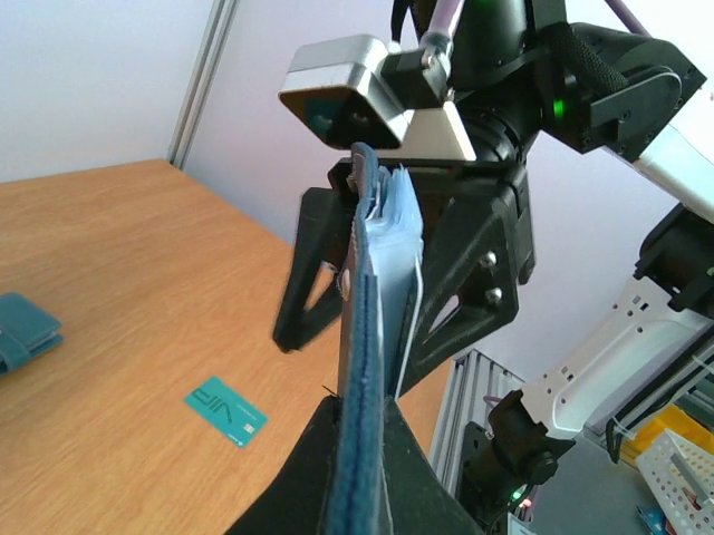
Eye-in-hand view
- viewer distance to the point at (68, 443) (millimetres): 384
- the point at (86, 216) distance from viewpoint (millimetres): 634
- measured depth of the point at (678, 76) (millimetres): 237
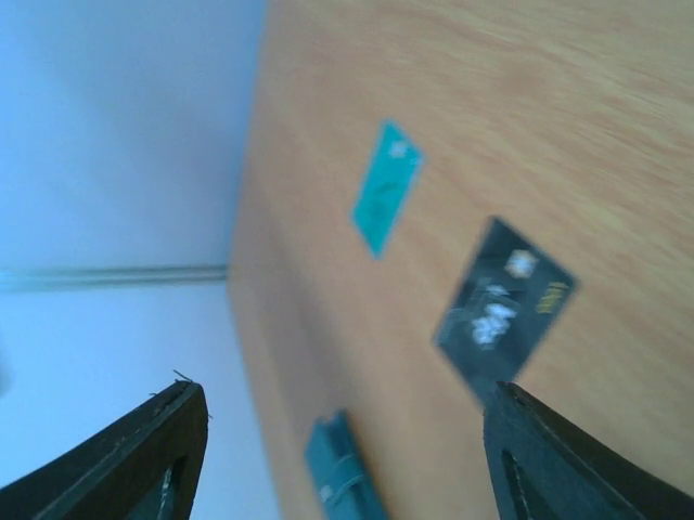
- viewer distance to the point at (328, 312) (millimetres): 388
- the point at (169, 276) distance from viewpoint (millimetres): 792
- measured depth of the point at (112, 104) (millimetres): 589
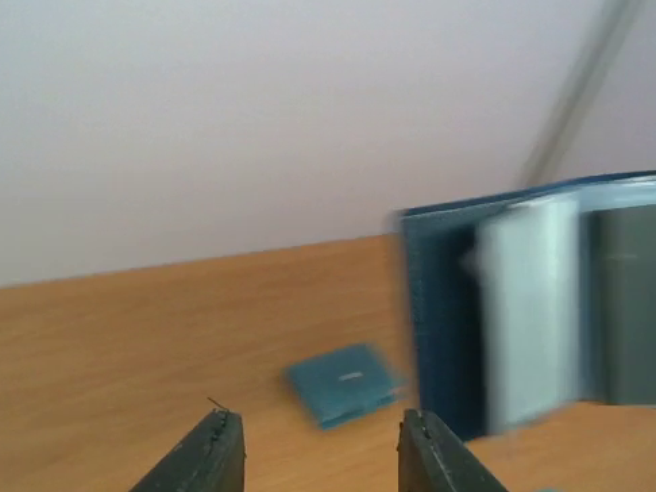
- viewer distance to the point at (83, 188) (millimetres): 538
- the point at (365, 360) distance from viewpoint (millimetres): 554
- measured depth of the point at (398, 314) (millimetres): 669
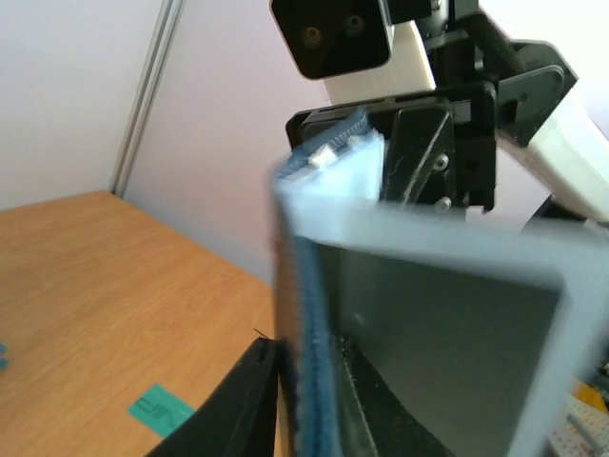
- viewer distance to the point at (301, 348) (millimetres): 73
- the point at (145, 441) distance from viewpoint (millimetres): 407
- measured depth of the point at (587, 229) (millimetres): 377
